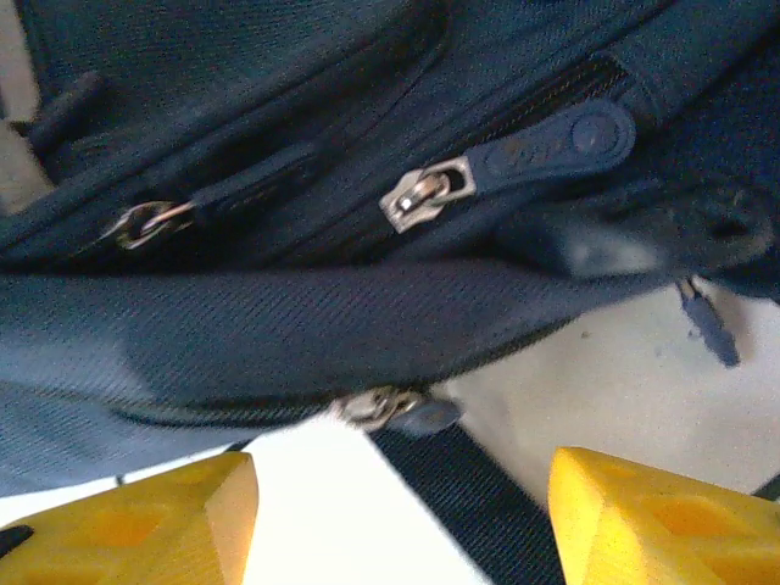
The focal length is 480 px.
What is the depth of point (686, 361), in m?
0.129
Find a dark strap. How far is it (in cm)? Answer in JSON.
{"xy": [468, 506], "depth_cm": 13.3}
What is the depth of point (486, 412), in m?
0.141
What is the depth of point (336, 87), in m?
0.101
